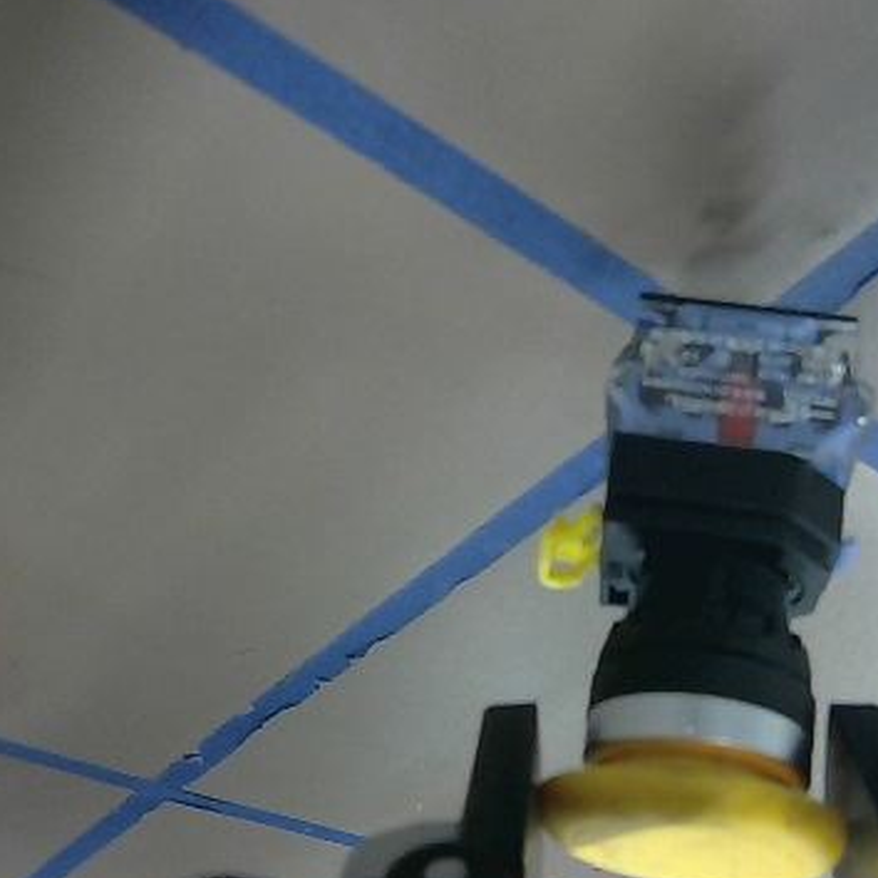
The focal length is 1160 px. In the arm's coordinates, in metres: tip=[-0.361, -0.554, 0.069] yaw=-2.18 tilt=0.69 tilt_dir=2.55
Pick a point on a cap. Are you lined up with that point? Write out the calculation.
Cap: at (685, 824)
Going straight down, the gripper lands at: (686, 754)
Gap right in the image: about -0.002 m
Gap up in the image: about 0.020 m (as if seen from straight overhead; perspective puts the point's pixel below the landing spot)
Image right, in the arm's axes = (cos(yaw), sin(yaw)) = (cos(-2.18), sin(-2.18)) = (-0.572, -0.820)
Image up, in the arm's axes = (-sin(yaw), cos(yaw)) = (0.820, -0.572)
Move = gap right * image right + gap up * image up = -0.002 * (-0.572, -0.820) + 0.020 * (0.820, -0.572) = (0.018, -0.010) m
Goal = tip + move = (-0.361, -0.554) + (0.018, -0.010) = (-0.343, -0.564) m
Length of the move = sqrt(0.018^2 + (-0.010)^2) = 0.021 m
Lined up (within 0.02 m)? 0.021 >= 0.02, so no
